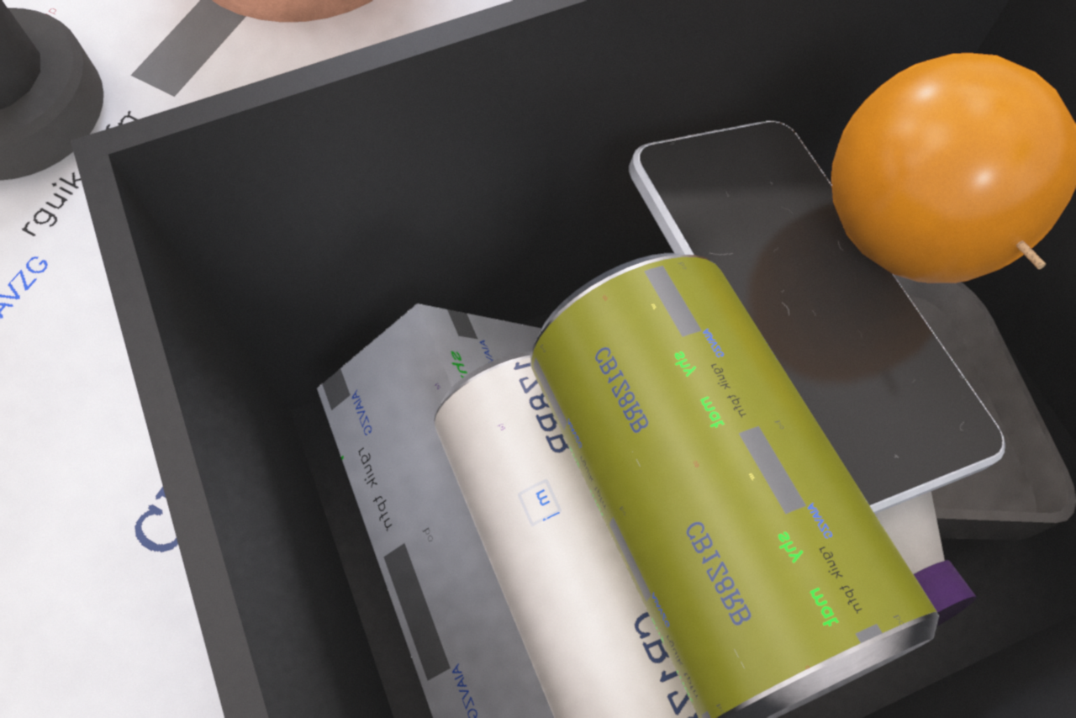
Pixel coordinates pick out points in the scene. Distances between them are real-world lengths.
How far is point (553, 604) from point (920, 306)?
0.927ft

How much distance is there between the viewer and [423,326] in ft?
1.171

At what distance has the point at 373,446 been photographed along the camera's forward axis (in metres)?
0.367

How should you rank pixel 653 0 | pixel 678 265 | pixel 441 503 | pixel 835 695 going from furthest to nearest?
pixel 835 695 → pixel 441 503 → pixel 653 0 → pixel 678 265

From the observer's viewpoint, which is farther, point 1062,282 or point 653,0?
point 1062,282

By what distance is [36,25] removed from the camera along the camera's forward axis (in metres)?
0.524

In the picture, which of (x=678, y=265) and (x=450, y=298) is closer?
(x=678, y=265)

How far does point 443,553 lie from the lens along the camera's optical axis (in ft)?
1.119

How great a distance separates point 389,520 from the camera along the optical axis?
358mm

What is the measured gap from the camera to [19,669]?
16.37 inches

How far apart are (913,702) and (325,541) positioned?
262 millimetres

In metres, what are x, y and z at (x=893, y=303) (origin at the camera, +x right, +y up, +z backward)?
(0.125, 0.020, -0.318)

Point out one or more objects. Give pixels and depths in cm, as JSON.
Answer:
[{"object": "can", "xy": [723, 492], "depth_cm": 22.3}]

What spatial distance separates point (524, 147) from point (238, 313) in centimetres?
13.4

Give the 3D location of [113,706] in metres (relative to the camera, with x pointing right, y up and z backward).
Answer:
(-0.193, -0.158, -0.410)

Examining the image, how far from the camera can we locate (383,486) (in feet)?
1.187

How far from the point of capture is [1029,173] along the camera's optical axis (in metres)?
0.268

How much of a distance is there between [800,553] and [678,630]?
0.037 m
